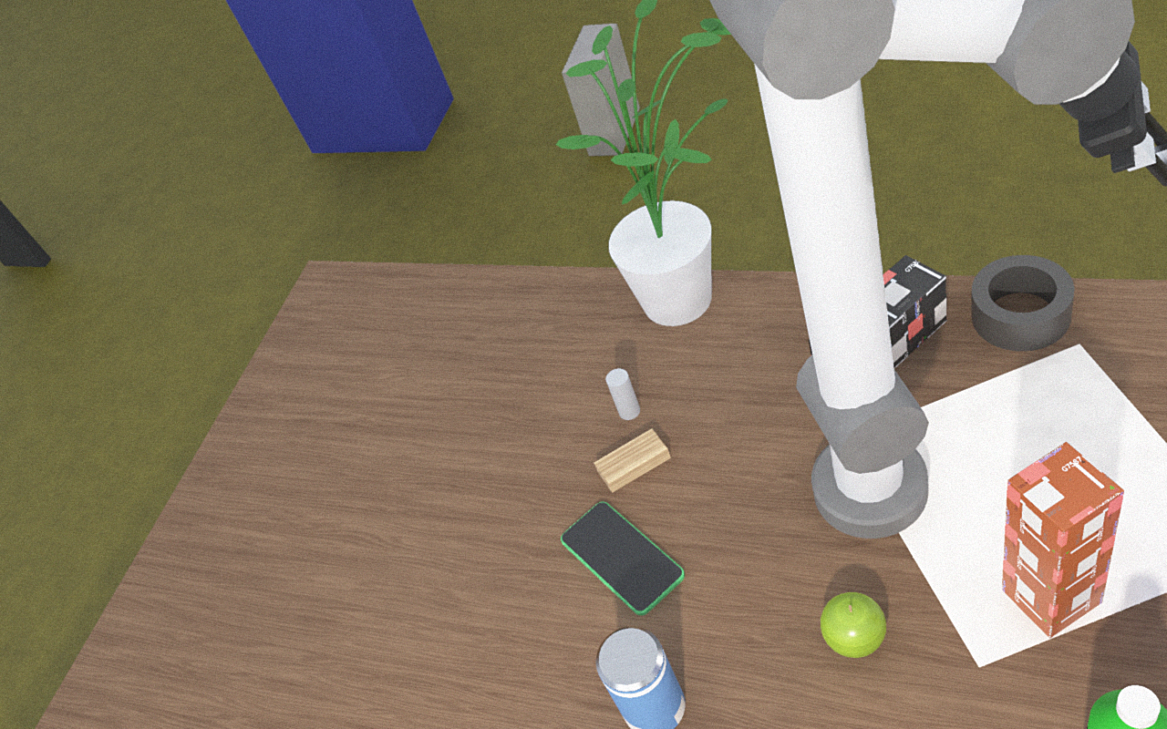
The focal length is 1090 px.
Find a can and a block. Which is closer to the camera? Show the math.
Can: pixel (640, 679), depth: about 102.2 cm
Block: pixel (632, 460), depth: about 131.3 cm
Depths: 102.2 < 131.3
Closer: can
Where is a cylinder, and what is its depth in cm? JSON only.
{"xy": [623, 394], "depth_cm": 134.4}
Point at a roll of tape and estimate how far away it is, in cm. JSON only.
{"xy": [1022, 281], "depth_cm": 133.4}
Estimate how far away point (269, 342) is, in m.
1.662
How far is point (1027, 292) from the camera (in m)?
1.346
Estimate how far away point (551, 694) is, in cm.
116.9
